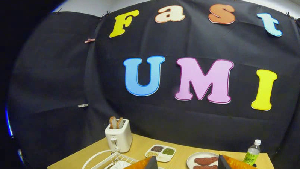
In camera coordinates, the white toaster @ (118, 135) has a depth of 59 cm.
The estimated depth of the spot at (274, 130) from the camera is 44 cm.
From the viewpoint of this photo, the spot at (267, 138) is 46 cm away.
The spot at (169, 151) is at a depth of 57 cm.
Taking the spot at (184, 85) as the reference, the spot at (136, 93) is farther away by 15 cm.
